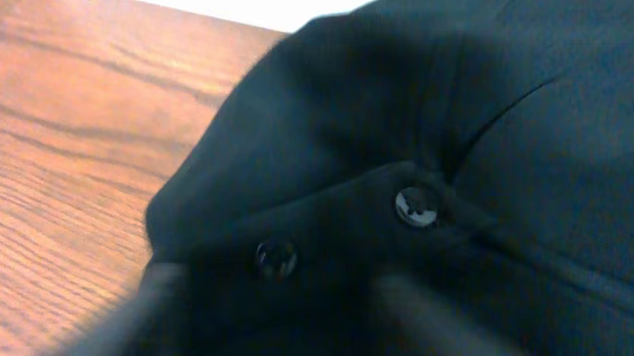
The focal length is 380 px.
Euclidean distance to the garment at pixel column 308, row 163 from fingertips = 0.045 m
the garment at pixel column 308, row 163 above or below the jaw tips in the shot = above
